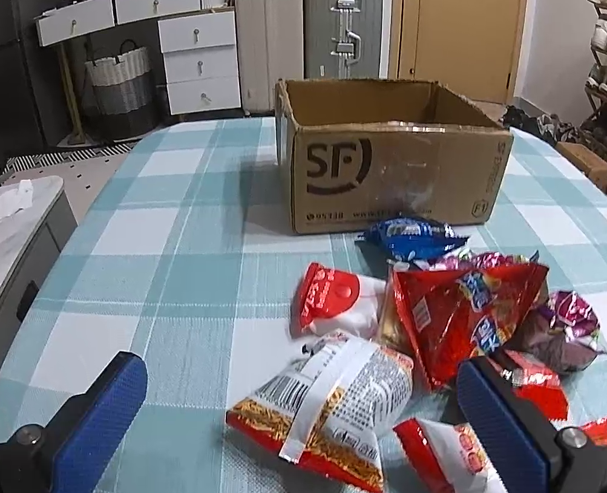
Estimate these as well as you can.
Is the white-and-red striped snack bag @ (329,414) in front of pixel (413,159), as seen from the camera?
Yes
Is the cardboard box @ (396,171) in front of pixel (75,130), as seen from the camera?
Yes
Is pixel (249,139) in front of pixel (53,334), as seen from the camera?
No
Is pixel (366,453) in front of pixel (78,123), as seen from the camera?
Yes
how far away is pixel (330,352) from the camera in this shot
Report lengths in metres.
0.200 metres
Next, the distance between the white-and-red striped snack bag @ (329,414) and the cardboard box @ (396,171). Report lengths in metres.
0.265 metres
